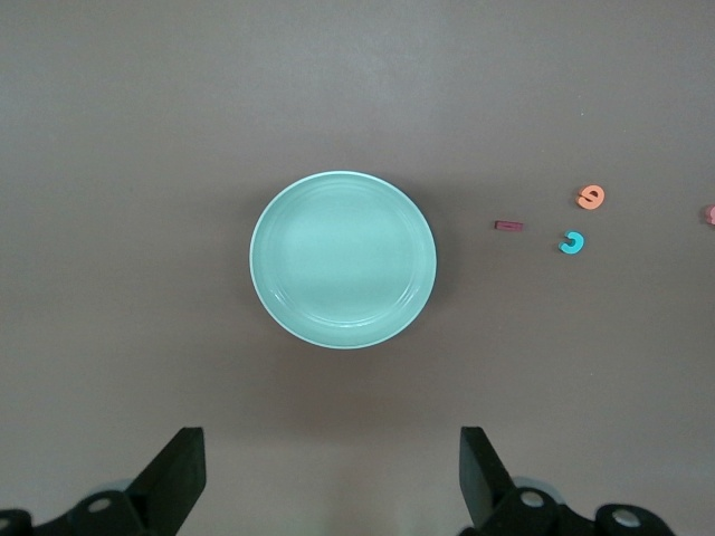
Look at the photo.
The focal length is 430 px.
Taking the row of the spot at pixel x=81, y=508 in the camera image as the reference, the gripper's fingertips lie above it.
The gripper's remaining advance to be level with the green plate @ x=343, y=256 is 31.8 centimetres.
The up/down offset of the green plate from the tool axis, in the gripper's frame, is 5.3 centimetres up.
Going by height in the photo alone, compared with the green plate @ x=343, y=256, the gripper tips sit lower.
